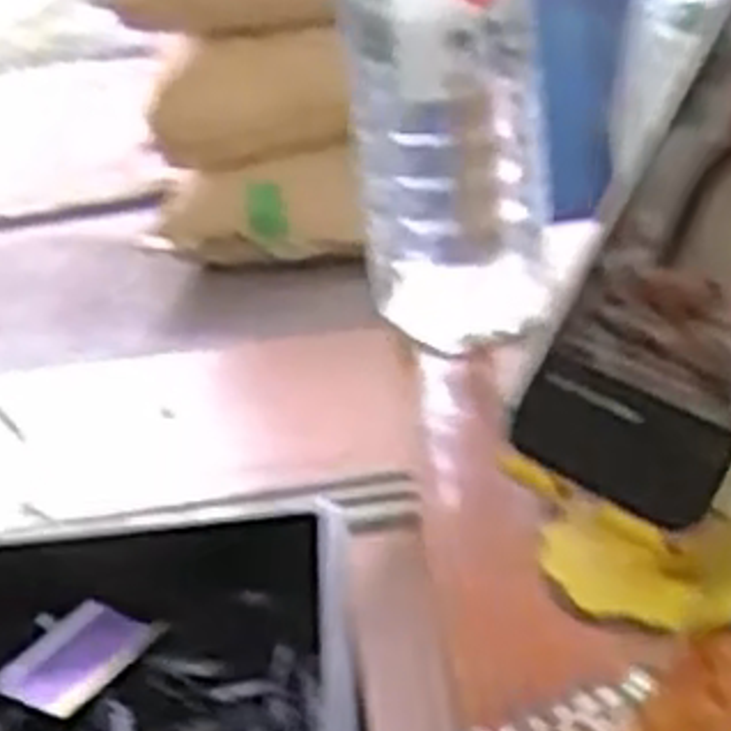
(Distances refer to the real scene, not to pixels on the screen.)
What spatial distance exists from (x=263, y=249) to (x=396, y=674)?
75.1 centimetres

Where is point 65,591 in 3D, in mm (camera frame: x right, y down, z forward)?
(-204, 154, 1030)

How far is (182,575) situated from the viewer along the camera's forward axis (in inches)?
40.30

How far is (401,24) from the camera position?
0.532 metres

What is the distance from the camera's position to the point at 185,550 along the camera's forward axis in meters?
1.027

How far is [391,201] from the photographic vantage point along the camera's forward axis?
22.33 inches

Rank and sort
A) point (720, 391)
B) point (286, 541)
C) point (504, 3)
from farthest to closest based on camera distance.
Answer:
1. point (286, 541)
2. point (504, 3)
3. point (720, 391)

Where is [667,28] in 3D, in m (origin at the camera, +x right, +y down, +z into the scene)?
(0.112, -0.125, 0.566)

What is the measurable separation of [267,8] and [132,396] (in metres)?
0.559

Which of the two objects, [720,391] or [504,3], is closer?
[720,391]

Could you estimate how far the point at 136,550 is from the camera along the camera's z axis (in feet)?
3.374

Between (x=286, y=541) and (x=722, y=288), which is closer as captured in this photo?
(x=722, y=288)

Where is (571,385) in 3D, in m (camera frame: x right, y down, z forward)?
(0.059, 0.006, 0.431)

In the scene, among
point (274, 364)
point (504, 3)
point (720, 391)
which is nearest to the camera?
point (720, 391)

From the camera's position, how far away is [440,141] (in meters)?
0.544

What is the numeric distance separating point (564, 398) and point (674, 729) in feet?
0.318

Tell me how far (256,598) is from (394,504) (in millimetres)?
551

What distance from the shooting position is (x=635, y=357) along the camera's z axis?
42.7 cm

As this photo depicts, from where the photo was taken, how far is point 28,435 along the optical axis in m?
1.889

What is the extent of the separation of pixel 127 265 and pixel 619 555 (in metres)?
1.736

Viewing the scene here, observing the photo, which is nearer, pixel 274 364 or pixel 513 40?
pixel 513 40

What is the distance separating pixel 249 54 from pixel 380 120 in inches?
60.43

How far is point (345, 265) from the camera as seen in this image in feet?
6.623
